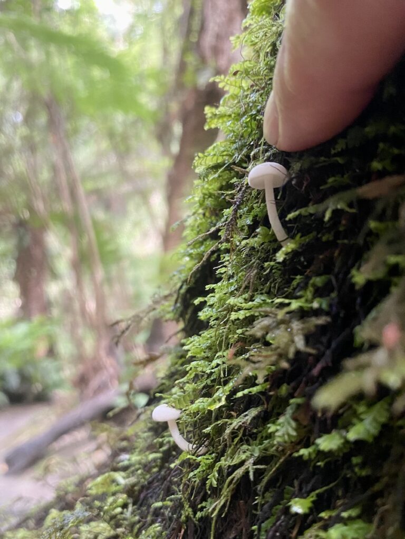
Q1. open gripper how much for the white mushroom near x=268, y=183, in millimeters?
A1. I'd estimate 6 millimeters.

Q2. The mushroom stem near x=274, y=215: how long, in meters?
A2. It comes to about 0.012 meters.

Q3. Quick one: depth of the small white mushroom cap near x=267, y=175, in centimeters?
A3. The depth is 8.4 centimeters.

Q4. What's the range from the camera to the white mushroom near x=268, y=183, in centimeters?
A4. Depth: 8.6 centimeters.

